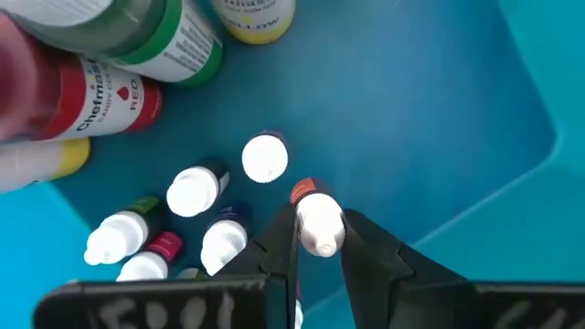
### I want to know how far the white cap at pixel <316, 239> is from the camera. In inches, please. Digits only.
3.5

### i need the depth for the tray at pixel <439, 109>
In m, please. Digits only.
0.149

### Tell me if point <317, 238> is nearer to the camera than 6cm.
No.

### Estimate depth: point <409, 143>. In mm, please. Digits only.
151

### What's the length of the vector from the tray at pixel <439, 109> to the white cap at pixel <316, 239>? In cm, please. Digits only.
10.3

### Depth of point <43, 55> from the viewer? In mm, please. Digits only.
68

